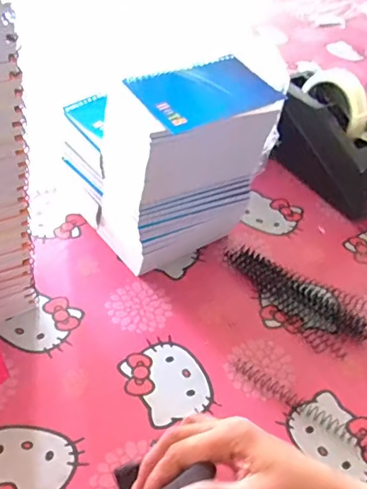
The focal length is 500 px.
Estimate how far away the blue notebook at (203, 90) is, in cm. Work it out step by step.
Endpoints: (123, 80), (284, 98)
Physical size ≈ 14.3 cm
Size in pixels = √((284 − 123)² + (98 − 80)²) = 162 px
Depth = focal length × physical size ÷ size in pixels = 500 × 14.3 ÷ 162 = 44.1 cm
